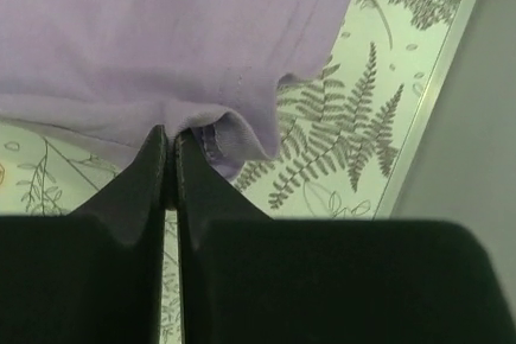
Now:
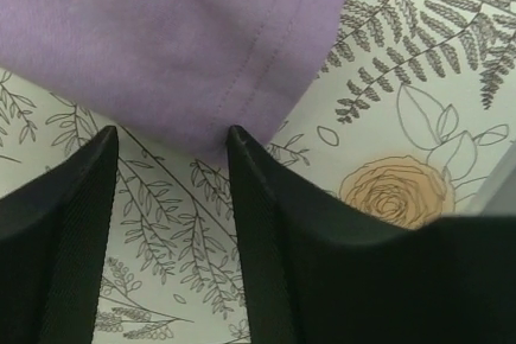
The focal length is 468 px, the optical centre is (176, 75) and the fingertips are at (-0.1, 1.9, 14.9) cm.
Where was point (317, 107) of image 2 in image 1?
[256, 200]
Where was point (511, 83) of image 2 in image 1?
[365, 175]
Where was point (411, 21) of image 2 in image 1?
[304, 143]
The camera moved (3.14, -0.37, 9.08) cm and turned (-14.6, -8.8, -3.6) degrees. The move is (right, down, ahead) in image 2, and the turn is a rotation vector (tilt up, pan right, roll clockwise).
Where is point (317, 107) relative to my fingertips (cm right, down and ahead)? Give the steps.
Same point in image 1: (256, 200)
Lens distortion: small
With the camera's turn undone = (256, 200) rotated by (14.6, 8.8, 3.6) degrees = (324, 87)
Parallax in y = 87 - 107 = -20 px
Pixels from centre = 87 - 75 = 12 px
Depth = (focal length * move down - pixels from centre * move ahead) / parallax = (468 * (-0.37) - 12 * 9.08) / (-20) = (-173.16 - 108.96) / (-20) = -282.12 / (-20) = 14.1 cm
Right of the camera = (x - centre x) * depth / focal length = (317 - 176) * 14.1 / 468 = 4.2 cm
Down from the camera = (y - centre y) * depth / focal length = (107 - 75) * 14.1 / 468 = 1.0 cm
Offset = (right, down, depth) - fingertips = (4.2, 1.0, 14.1) - (-0.1, 1.9, 14.9) = (4.3, -0.9, -0.8) cm
Between the fingers? maybe
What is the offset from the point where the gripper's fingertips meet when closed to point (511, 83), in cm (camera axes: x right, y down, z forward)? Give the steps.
Same point in image 1: (365, 175)
Lens distortion: small
With the camera's turn undone = (365, 175) rotated by (14.6, 8.8, 3.6) degrees = (445, 72)
Parallax in x = 445 - 511 = -66 px
Pixels from centre = 445 - 176 = 269 px
Depth = (focal length * move right - pixels from centre * move ahead) / parallax = (468 * 3.14 - 269 * 9.08) / (-66) = (1469.52 - 2442.52) / (-66) = -973 / (-66) = 14.7 cm
Right of the camera ≈ 10.7 cm
Down from the camera ≈ 0.3 cm
Offset = (right, down, depth) - fingertips = (10.7, 0.3, 14.7) - (-0.1, 1.9, 14.9) = (10.8, -1.6, -0.2) cm
Between the fingers? no
